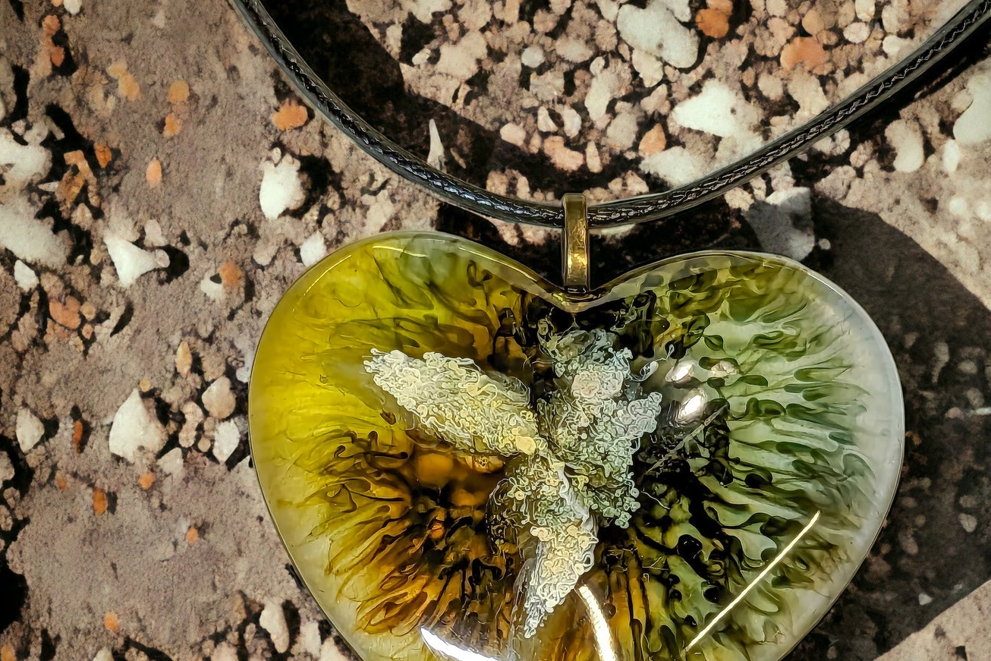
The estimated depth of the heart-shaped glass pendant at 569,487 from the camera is 9.5 cm.
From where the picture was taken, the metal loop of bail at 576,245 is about 9.9 cm away.
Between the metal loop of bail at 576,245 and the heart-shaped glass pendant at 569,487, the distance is 1.8 cm.
